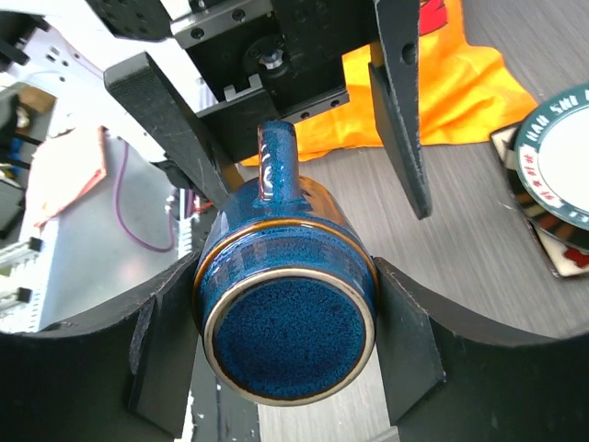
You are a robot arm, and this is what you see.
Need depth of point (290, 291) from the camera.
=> The depth of point (290, 291) is 10.1cm.
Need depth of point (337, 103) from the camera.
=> The depth of point (337, 103) is 22.2cm.
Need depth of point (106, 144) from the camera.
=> The depth of point (106, 144) is 85.4cm.
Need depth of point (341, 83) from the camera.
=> The depth of point (341, 83) is 21.7cm.
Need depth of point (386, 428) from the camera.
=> The depth of point (386, 428) is 40.4cm.
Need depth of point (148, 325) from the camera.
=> The depth of point (148, 325) is 8.4cm.
